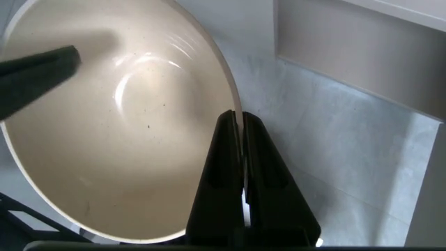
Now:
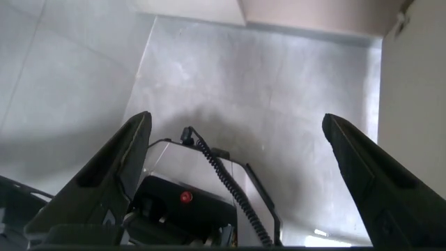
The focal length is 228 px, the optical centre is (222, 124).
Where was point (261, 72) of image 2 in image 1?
[280, 114]
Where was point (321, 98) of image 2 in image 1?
[345, 160]
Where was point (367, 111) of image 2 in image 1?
[395, 186]
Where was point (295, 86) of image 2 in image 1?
[317, 139]
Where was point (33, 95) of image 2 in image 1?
out of view
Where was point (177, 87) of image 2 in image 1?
hidden
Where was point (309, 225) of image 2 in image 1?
out of view
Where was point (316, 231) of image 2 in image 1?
out of view
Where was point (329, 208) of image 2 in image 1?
out of view
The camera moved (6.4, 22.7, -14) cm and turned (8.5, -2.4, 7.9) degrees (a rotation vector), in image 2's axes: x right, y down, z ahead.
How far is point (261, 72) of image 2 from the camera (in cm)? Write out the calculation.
Same point in image 1: (280, 114)
Lens distortion: small
Without the rotation = (280, 114) rotated by (-8.5, 2.4, -7.9) degrees = (291, 139)
Shift in y = 139 - 72 = 67 px
Pixels from centre = 139 - 124 = 15 px
Depth = (focal length × move down - pixels from centre × move ahead) / shift = (228 × 22.7 - 15 × (-14)) / 67 = (5175.6 - (-210)) / 67 = 5385.6 / 67 = 80.4 cm
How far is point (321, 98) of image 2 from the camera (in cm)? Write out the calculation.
Same point in image 1: (345, 160)
Lens distortion: small
Without the rotation = (345, 160) rotated by (-8.5, 2.4, -7.9) degrees = (368, 178)
Shift in y = 178 - 98 = 80 px
Pixels from centre = 178 - 124 = 54 px
Depth = (focal length × move down - pixels from centre × move ahead) / shift = (228 × 22.7 - 54 × (-14)) / 80 = (5175.6 - (-756)) / 80 = 5931.6 / 80 = 74.1 cm
